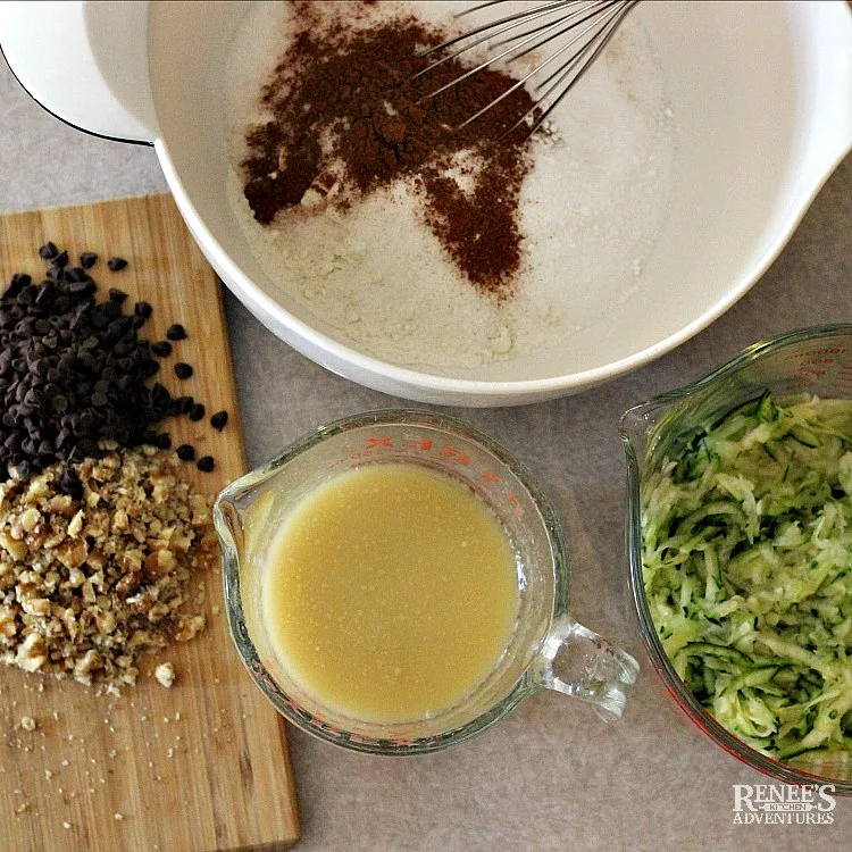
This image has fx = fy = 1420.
Would you say the glass measuring cup near [524, 529] is wider than 5 centimeters? Return a boolean.
True
Check whether the width of the yellow oil mixture near [391, 593] is under 4 centimeters. Return a boolean.
False
Range to the yellow oil mixture near [391, 593]?
As far as I can tell, the yellow oil mixture near [391, 593] is 48.5 centimeters from the camera.
How far should the jaws open to grab the measuring cup handle near [586, 667]?
The measuring cup handle near [586, 667] measures 2.2 centimeters across.
Compute the depth of the measuring cup handle near [586, 667] in camera coordinates.
The picture puts the measuring cup handle near [586, 667] at a depth of 47.0 centimeters.
Checking: how far is the glass measuring cup near [524, 529] from my camera right now?
Along the camera's viewing axis, the glass measuring cup near [524, 529] is 49.8 centimeters out.
